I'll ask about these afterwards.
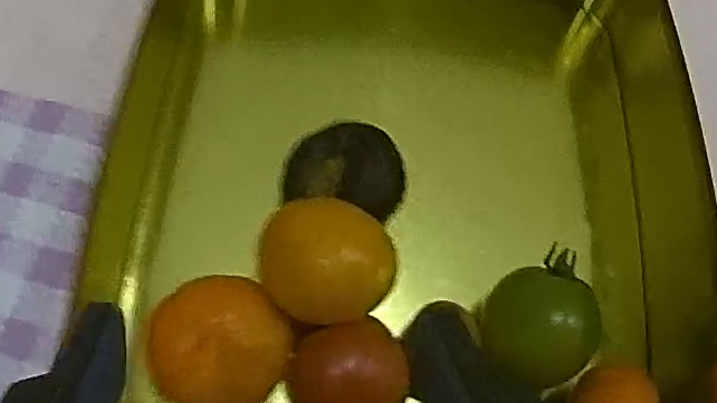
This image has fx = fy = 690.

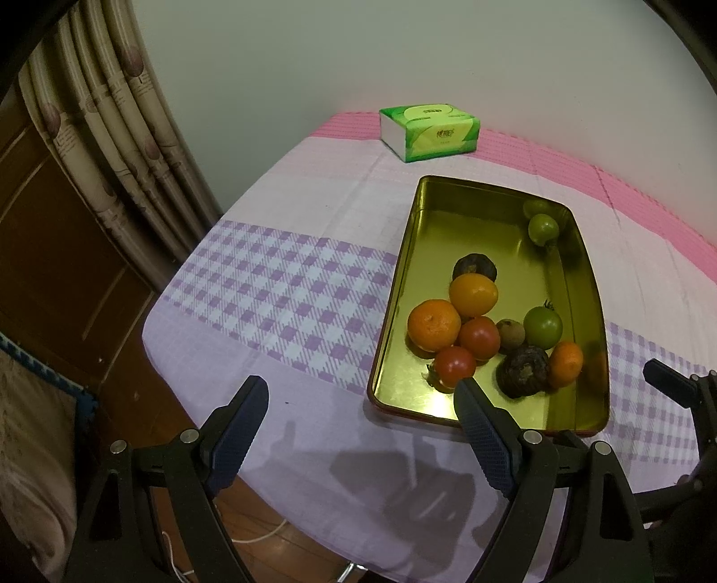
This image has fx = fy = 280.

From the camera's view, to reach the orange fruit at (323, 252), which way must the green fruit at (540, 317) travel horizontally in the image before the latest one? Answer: left
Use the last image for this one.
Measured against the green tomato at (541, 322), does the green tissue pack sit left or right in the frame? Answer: left
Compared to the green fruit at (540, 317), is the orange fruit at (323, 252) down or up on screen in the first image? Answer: up
